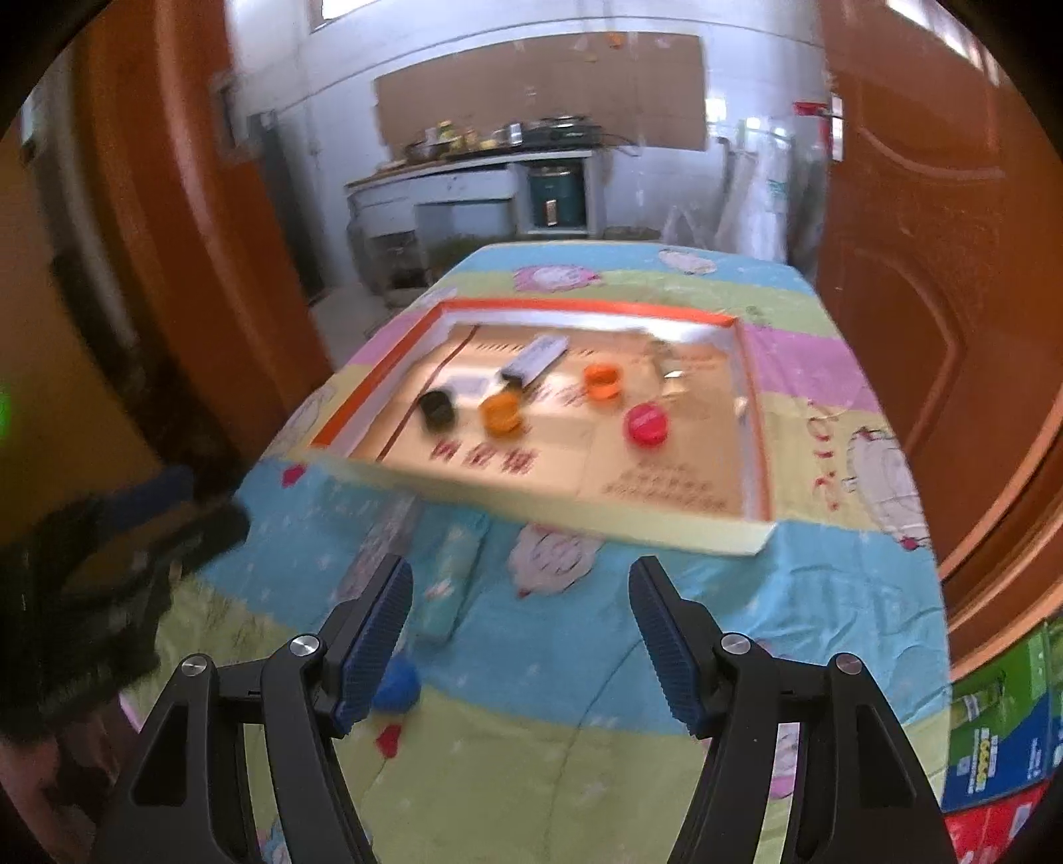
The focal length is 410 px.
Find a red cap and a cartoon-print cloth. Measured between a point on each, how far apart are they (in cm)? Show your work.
Red cap: pixel (644, 424), depth ≈ 25.9 cm
Cartoon-print cloth: pixel (540, 745), depth ≈ 14.9 cm
Offset in the image plane ≈ 16.5 cm
Depth offset = 25.9 − 14.9 = 11.0 cm
Distance = √(offset in the image plane² + depth offset²) = √(16.5² + 11.0²) = 19.8 cm
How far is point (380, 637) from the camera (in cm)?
8.7
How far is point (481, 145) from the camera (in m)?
1.671
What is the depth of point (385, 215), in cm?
167.2
